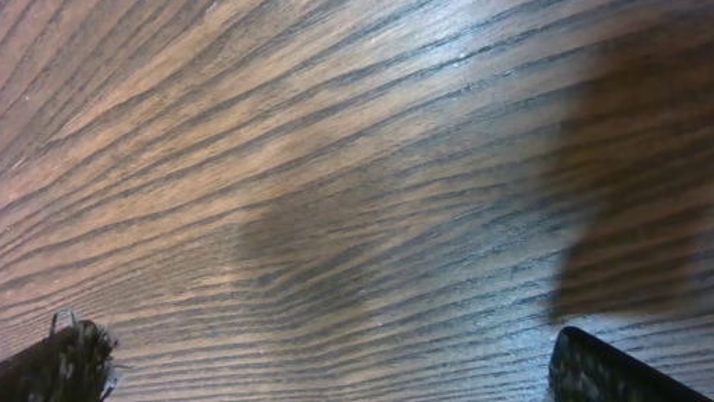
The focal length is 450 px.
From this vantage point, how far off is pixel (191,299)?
It's roughly 0.157 meters from the lens.

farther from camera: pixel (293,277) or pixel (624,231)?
Pixel (293,277) is further away.

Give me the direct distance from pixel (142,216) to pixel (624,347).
roughly 0.144 meters

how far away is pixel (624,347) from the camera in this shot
0.106 meters, roughly.

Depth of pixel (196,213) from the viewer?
Estimated at 0.141 meters.

